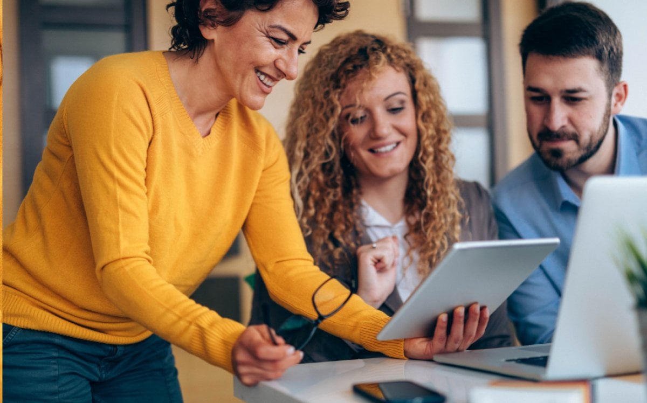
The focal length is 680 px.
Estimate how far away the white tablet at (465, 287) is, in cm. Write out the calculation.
Edge pixels: (377, 339), (558, 240)
True span: about 30.8 cm
Span in pixels = sqrt((558 - 377)^2 + (339 - 240)^2) = 206 px
Depth = focal length * true span / span in pixels = 680 * 30.8 / 206 = 101.7 cm
